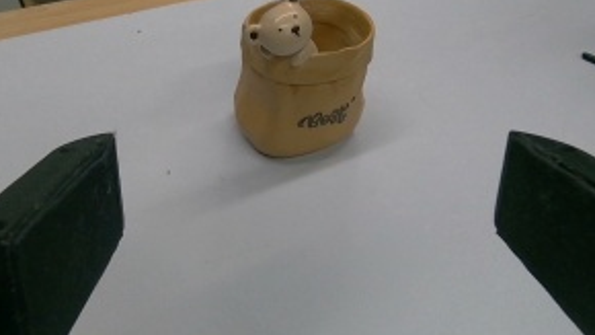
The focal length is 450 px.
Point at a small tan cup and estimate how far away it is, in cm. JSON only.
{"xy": [302, 77], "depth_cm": 24.4}
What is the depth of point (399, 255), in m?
0.236
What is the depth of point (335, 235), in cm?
24.5
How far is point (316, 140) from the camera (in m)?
0.276
